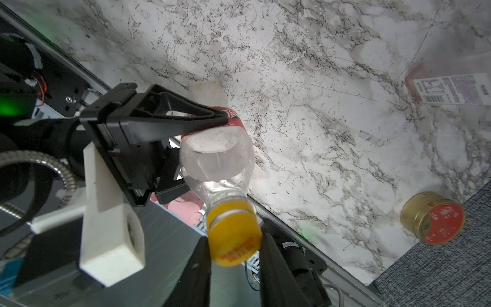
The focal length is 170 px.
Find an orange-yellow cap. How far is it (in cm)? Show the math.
Position in the image: (234, 232)
Endpoints: (208, 236), (260, 228)
Span in the image = √((260 − 208)² + (236 − 228)²) = 53 px
Actual span ≈ 2.6 cm
Depth = focal length × actual span ÷ span in the image = 170 × 2.6 ÷ 53 = 8.3 cm
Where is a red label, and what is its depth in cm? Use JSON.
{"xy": [234, 120], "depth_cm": 16.1}
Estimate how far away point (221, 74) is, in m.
0.30
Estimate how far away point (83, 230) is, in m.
0.09
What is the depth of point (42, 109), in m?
0.30
